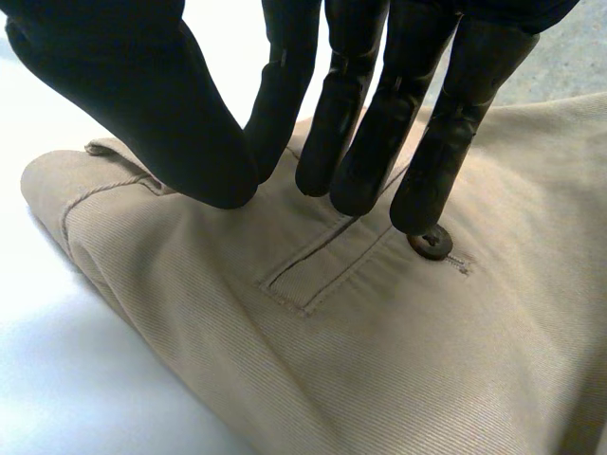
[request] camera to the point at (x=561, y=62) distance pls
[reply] 55.6 cm
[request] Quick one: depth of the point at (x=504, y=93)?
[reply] 61.9 cm
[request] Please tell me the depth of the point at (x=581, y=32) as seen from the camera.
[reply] 54.1 cm
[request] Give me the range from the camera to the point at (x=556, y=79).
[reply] 56.0 cm
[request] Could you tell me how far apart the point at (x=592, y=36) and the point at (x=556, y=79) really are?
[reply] 6.4 cm
